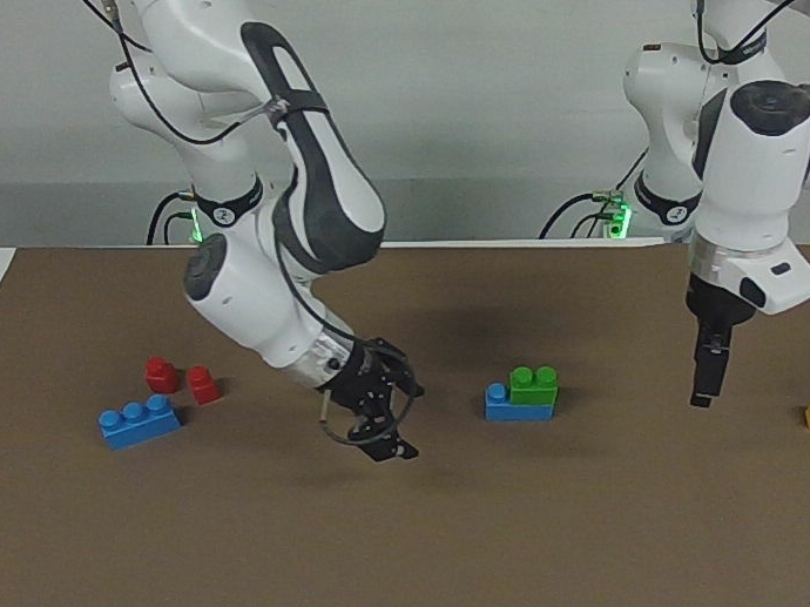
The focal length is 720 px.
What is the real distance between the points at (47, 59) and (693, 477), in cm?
160.8
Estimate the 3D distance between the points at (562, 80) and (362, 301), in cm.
87.8
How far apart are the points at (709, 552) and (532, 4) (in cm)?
121.2
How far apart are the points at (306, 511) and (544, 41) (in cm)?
120.4
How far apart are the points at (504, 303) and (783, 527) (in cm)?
52.6
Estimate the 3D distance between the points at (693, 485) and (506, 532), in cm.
26.8
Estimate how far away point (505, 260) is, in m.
1.232
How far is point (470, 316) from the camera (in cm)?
115.5
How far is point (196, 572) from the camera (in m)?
0.901
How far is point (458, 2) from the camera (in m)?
1.538
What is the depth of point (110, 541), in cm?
92.1
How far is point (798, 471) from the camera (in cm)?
99.6
